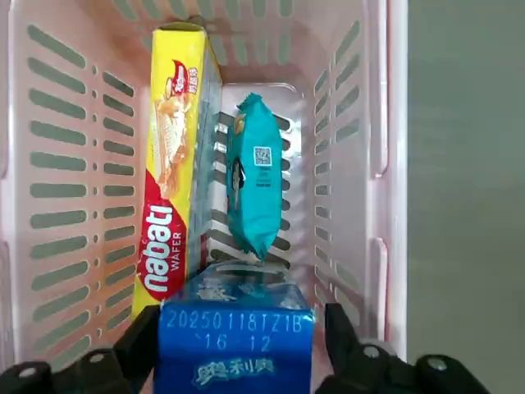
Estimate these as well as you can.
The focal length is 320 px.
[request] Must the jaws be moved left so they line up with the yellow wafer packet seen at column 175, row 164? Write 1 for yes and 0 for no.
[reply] 1
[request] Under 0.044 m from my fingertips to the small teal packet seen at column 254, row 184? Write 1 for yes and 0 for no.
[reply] 0
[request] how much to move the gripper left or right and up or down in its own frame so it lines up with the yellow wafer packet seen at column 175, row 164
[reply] left 4.5 cm, then up 7.0 cm
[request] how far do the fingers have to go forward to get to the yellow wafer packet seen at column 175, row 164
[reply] 4.7 cm
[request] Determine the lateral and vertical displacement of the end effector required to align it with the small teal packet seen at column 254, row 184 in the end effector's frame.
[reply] right 0.1 cm, then up 5.5 cm
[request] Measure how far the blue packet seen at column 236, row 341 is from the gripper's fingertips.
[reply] 3.9 cm
